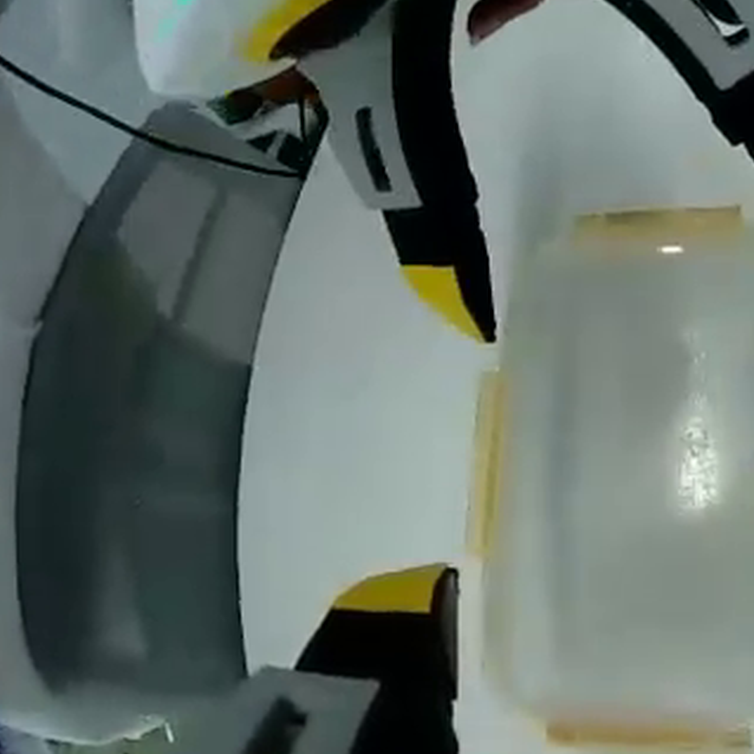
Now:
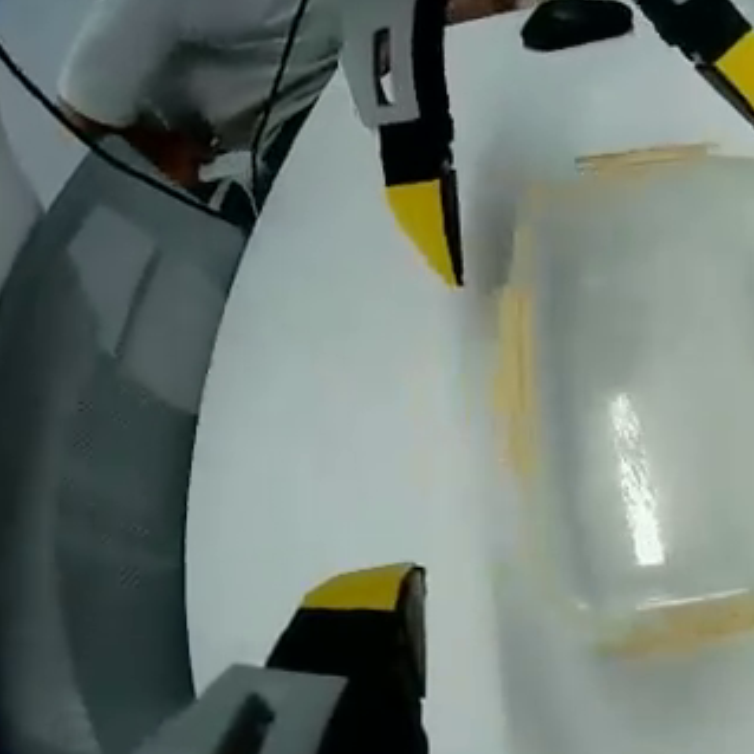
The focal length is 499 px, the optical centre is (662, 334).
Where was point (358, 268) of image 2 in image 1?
hidden
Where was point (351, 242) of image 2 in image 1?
hidden
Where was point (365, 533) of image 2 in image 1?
[401, 422]
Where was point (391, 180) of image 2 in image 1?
moved
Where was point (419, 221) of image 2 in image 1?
moved
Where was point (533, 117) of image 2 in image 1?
[565, 54]
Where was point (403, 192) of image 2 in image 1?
moved
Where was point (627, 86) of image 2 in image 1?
hidden
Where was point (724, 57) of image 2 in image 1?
moved
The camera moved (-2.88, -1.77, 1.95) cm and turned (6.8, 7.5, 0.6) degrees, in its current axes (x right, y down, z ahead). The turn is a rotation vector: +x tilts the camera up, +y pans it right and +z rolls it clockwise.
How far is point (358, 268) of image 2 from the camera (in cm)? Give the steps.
Same point in image 1: hidden, so can't triangulate
Depth ≈ 26.6 cm
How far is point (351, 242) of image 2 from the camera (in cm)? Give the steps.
Same point in image 1: hidden, so can't triangulate
Depth ≈ 27.7 cm
